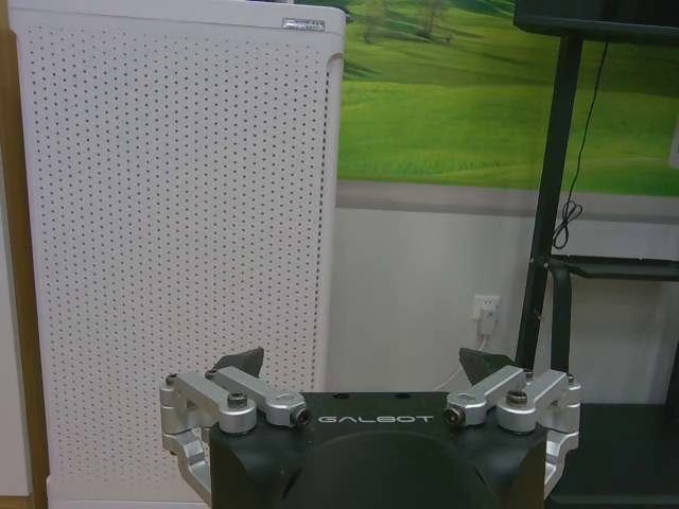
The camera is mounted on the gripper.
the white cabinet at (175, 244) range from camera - 76.3 cm
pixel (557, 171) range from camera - 113.5 cm
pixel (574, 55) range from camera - 107.2 cm
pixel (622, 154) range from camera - 127.1 cm
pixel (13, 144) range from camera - 77.7 cm
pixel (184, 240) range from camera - 76.2 cm
